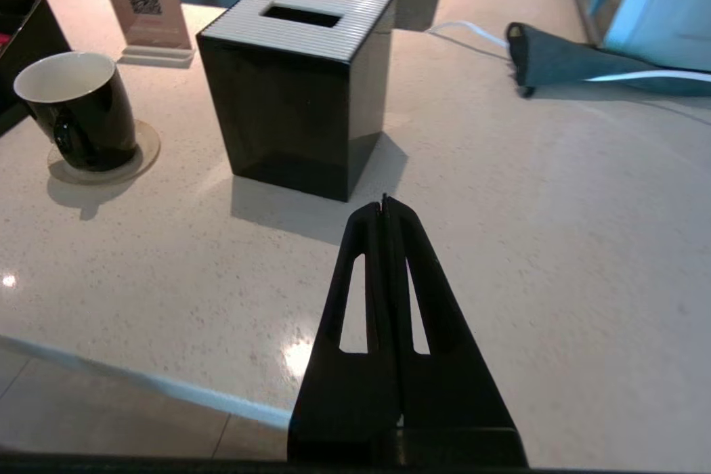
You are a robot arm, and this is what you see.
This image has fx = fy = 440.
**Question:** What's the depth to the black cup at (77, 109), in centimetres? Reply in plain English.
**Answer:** The scene depth at the black cup at (77, 109) is 39.7 cm.

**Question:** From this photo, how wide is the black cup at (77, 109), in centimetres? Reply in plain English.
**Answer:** Measured across, the black cup at (77, 109) comes to 8.4 cm.

